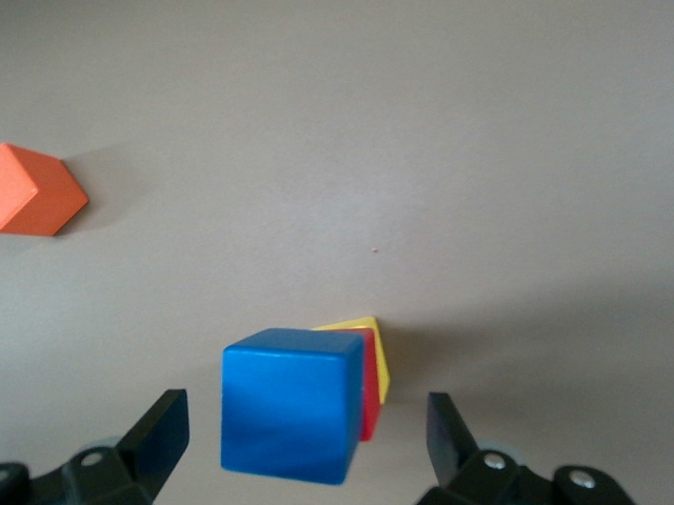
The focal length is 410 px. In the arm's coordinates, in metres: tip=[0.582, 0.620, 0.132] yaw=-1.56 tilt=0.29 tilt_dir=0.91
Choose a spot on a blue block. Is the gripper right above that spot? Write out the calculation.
Blue block: pixel (290, 404)
Spot straight below the gripper: (312, 402)
Error right in the picture ≈ -0.004 m
Error up in the picture ≈ 0.003 m
Picture right, in the arm's axes = (cos(yaw), sin(yaw)) = (cos(-1.56), sin(-1.56)) = (0.011, -1.000)
Picture up, in the arm's axes = (-sin(yaw), cos(yaw)) = (1.000, 0.011)
Move = error right × picture right + error up × picture up = -0.004 × (0.011, -1.000) + 0.003 × (1.000, 0.011) = (0.003, 0.004) m
Target = tip + move = (0.582, 0.620) + (0.003, 0.004) = (0.585, 0.624) m
Length of the move = √(0.003² + 0.004²) = 0.005 m
Lined up (within 0.02 m)? 0.005 < 0.02, so yes
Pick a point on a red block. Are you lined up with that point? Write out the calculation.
Red block: pixel (369, 384)
Spot straight below the gripper: (312, 402)
Error right in the picture ≈ 0.017 m
Error up in the picture ≈ -0.001 m
Picture right, in the arm's axes = (cos(yaw), sin(yaw)) = (cos(-1.56), sin(-1.56)) = (0.011, -1.000)
Picture up, in the arm's axes = (-sin(yaw), cos(yaw)) = (1.000, 0.011)
Move = error right × picture right + error up × picture up = 0.017 × (0.011, -1.000) + (-0.001) × (1.000, 0.011) = (-0.001, -0.017) m
Target = tip + move = (0.582, 0.620) + (-0.001, -0.017) = (0.581, 0.603) m
Length of the move = √((-0.001)² + (-0.017)²) = 0.017 m
Lined up (within 0.02 m)? 0.017 < 0.02, so yes
